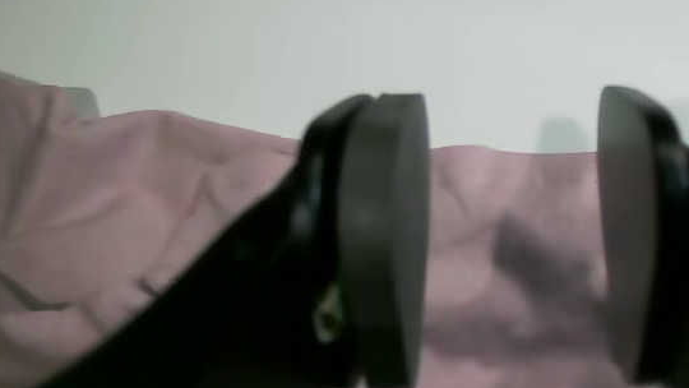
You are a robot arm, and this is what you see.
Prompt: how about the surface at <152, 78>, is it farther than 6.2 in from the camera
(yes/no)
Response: yes

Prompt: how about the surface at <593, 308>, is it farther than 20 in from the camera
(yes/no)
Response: no

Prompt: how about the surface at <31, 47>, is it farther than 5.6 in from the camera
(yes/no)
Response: yes

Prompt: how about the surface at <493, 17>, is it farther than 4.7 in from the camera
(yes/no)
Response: yes

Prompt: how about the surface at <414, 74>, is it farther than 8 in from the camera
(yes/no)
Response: yes

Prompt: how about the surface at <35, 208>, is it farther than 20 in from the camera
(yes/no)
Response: no

